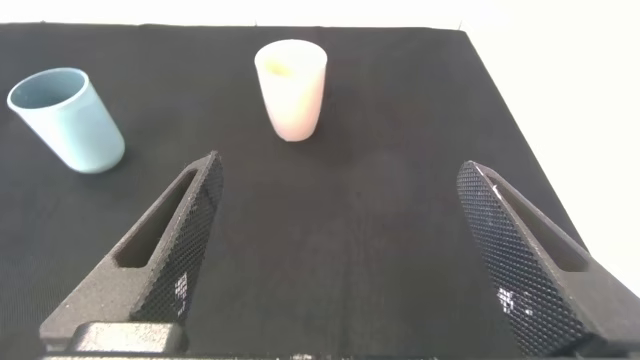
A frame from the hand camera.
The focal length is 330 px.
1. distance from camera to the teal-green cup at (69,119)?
32.4 cm
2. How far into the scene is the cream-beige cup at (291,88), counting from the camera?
34.6 cm
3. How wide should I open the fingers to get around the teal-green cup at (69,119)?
7.4 cm
